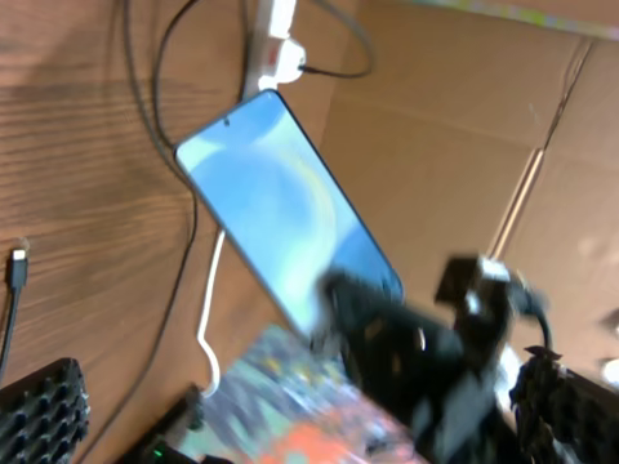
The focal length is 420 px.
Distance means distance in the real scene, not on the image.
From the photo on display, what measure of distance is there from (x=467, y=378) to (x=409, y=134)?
2.450ft

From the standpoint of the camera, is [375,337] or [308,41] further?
[308,41]

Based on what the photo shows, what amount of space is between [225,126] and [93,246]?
0.680 feet

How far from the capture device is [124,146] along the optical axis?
0.36m

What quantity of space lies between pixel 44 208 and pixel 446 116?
797mm

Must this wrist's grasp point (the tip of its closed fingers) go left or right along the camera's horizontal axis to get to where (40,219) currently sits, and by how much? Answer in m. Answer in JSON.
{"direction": "left", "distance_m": 0.196}

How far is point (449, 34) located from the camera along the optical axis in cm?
86.1

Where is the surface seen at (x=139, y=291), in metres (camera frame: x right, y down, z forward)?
(-0.190, 0.067, 0.460)

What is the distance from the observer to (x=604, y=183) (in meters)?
0.84

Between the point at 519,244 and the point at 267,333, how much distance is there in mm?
649

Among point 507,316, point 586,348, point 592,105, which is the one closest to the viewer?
point 507,316

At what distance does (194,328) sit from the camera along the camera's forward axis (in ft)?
2.07

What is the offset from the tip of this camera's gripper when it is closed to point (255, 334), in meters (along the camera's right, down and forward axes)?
(-0.121, 0.207, 0.885)

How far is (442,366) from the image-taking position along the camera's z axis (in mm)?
255

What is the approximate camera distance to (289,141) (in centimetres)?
25.1

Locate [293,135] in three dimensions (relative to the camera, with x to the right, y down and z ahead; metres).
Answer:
(-0.010, -0.058, 0.252)

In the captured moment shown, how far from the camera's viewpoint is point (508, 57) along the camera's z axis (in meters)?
0.84

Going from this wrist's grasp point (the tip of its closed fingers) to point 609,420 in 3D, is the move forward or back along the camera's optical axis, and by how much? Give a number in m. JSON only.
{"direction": "back", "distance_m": 0.028}

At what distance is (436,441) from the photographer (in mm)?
229

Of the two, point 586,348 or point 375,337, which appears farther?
point 586,348

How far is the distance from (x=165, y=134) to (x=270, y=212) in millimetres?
221

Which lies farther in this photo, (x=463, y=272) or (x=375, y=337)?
(x=463, y=272)

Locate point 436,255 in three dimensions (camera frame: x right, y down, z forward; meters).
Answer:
(0.285, 0.054, 0.959)

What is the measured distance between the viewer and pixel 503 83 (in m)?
0.85

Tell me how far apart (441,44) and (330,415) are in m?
0.94

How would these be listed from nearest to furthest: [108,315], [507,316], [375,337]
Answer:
[375,337] → [507,316] → [108,315]

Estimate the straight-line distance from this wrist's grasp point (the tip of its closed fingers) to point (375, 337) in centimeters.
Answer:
17.2
